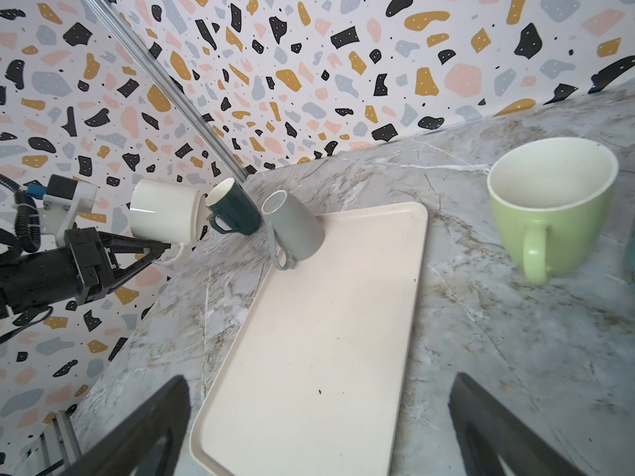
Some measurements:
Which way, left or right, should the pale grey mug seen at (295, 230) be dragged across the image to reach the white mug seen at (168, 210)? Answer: Left.
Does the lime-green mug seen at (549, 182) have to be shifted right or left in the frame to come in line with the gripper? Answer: Left.
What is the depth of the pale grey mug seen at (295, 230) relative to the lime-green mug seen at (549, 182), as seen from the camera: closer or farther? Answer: Farther.
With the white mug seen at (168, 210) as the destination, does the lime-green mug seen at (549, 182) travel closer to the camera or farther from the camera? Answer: Farther.
